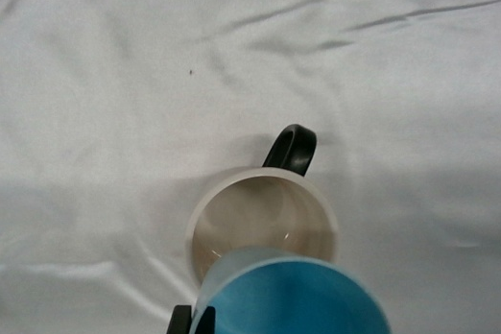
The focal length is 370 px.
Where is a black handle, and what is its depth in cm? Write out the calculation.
Location: (294, 148)
Opposite edges: (284, 168), (302, 126)
Apparent size = sqrt((302 - 284)^2 + (168 - 126)^2) = 46 px
True size: about 3.2 cm
Depth = focal length * true size / apparent size = 370 * 3.2 / 46 = 25.7 cm
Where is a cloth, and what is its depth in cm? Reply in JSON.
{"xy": [81, 95], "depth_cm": 28.4}
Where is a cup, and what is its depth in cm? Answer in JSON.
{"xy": [266, 205], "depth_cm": 29.3}
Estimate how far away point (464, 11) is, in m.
0.286
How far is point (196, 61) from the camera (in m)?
0.284
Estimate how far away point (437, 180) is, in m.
0.304
